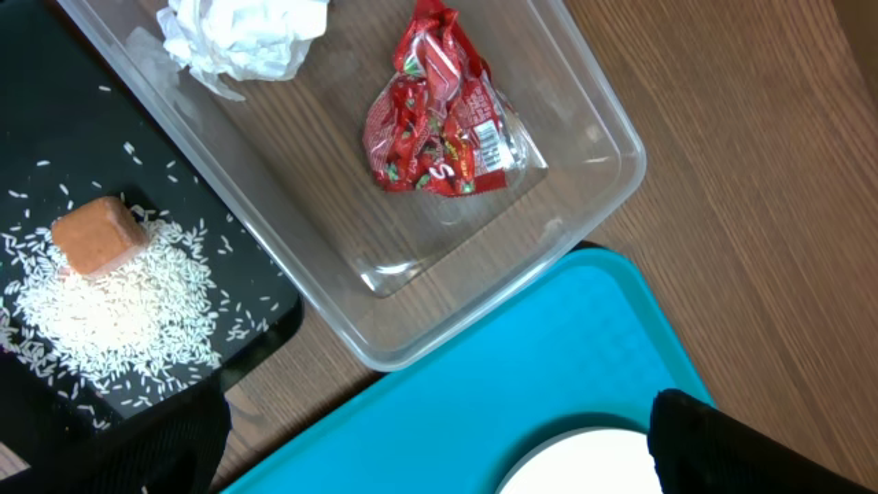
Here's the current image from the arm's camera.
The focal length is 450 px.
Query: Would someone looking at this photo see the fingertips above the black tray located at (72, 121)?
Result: No.
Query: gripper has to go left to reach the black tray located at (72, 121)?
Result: Yes.
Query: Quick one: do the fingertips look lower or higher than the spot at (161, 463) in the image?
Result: Higher.
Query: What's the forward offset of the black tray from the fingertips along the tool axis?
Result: 21 cm.
